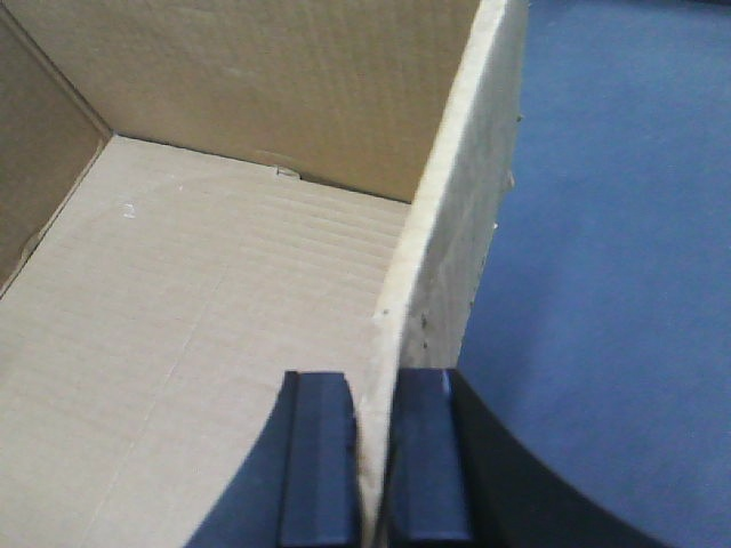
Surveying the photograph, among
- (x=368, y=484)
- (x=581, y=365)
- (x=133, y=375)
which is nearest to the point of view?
(x=368, y=484)

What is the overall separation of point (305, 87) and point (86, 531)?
0.245 m

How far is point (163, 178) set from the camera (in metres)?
0.382

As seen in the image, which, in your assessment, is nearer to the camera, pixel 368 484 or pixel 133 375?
pixel 368 484

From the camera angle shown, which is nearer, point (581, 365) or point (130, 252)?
point (130, 252)

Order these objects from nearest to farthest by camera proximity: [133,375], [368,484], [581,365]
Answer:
1. [368,484]
2. [133,375]
3. [581,365]

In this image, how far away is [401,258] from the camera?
10.2 cm

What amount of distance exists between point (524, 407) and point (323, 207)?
0.915 feet

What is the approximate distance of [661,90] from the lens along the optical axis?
0.714 meters

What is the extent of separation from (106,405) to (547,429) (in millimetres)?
351

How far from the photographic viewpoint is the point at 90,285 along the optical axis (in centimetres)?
35.2

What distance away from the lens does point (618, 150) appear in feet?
2.201

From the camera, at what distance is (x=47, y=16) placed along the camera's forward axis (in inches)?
12.58

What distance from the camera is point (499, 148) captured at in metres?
0.163

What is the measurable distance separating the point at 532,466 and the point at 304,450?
3.2 centimetres

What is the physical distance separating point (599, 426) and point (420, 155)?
0.321 metres

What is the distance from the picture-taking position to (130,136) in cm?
40.9

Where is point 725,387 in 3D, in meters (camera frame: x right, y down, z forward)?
(0.301, 0.111, 0.474)

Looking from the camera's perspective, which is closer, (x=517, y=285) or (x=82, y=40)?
(x=82, y=40)

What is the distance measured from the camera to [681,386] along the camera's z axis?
1.592ft

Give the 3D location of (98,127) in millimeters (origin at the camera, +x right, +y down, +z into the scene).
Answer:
(-187, -90, 402)

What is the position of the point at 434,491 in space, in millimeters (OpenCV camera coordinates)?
(10, 32, 77)

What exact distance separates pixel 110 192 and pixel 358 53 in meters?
0.225
